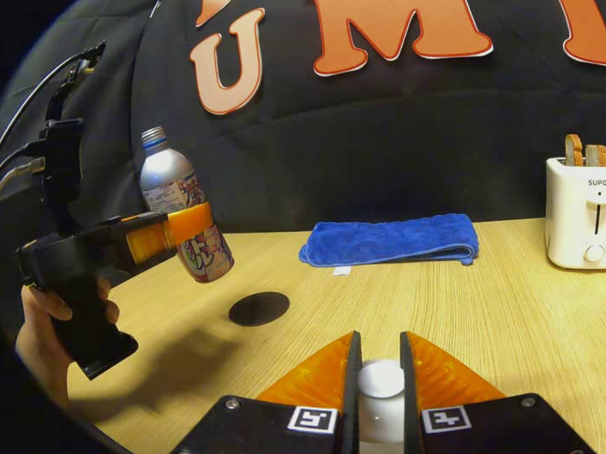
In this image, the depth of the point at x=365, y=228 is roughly 57 cm.
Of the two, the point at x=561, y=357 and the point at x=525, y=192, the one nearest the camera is the point at x=561, y=357.
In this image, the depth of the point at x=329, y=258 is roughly 52 cm.
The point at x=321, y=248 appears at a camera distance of 55 cm.
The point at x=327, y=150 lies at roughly 58 cm from the camera.
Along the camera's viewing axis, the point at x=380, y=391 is 10 cm out.
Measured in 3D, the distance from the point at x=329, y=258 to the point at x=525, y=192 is 43 cm.
